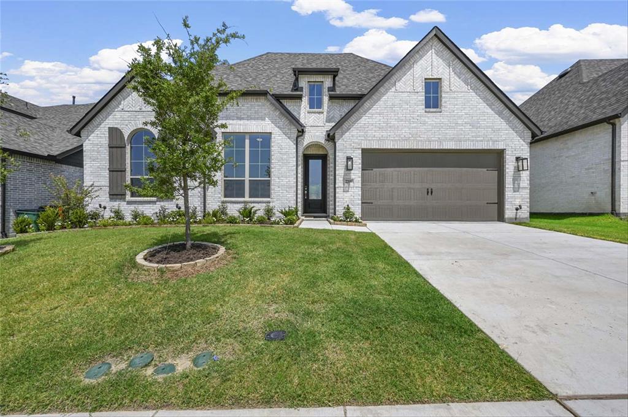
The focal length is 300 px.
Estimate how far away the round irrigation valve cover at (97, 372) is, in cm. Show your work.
Opposite edges: (84, 378), (111, 363)
Physical size ≈ 27.8 cm
Size in the image = sqrt((111 - 84)^2 + (378 - 363)^2) = 31 px
Depth = focal length * physical size / size in the image = 300 * 27.8 / 31 = 269.0 cm
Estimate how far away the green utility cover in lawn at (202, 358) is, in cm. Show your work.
Opposite edges: (192, 364), (213, 354)
Physical size ≈ 21.7 cm
Size in the image = sqrt((213 - 192)^2 + (364 - 354)^2) = 23 px
Depth = focal length * physical size / size in the image = 300 * 21.7 / 23 = 283.0 cm
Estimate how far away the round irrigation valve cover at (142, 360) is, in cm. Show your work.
Opposite edges: (128, 365), (154, 355)
Physical size ≈ 25.8 cm
Size in the image = sqrt((154 - 128)^2 + (365 - 355)^2) = 28 px
Depth = focal length * physical size / size in the image = 300 * 25.8 / 28 = 276.4 cm
